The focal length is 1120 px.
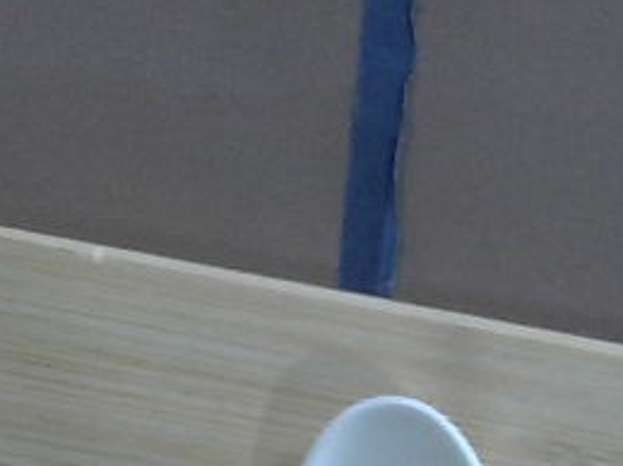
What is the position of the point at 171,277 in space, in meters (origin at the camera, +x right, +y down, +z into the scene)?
(-0.021, 0.007, 0.168)

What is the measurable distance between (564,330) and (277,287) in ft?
0.158

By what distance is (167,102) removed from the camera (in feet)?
0.616

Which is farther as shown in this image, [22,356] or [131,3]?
[131,3]

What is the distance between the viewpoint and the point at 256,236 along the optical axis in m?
0.184

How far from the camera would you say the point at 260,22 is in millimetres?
190

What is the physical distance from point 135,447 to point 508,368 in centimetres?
5.6

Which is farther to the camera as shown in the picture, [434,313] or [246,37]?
[246,37]

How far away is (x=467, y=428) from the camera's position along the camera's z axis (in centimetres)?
16.3

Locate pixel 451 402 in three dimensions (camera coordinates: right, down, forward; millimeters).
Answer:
(21, 25, 164)

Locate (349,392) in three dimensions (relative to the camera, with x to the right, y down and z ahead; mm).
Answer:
(6, 24, 164)

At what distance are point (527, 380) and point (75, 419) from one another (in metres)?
0.067

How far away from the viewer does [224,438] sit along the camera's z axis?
16.3 cm

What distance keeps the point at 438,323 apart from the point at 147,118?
6.0 cm

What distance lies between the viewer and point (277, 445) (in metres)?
0.163

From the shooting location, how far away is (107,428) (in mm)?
164

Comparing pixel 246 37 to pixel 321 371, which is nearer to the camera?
pixel 321 371

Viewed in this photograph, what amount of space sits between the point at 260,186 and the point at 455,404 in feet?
0.162

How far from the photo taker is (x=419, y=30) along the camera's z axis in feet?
0.620

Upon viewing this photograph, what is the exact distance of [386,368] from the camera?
165mm
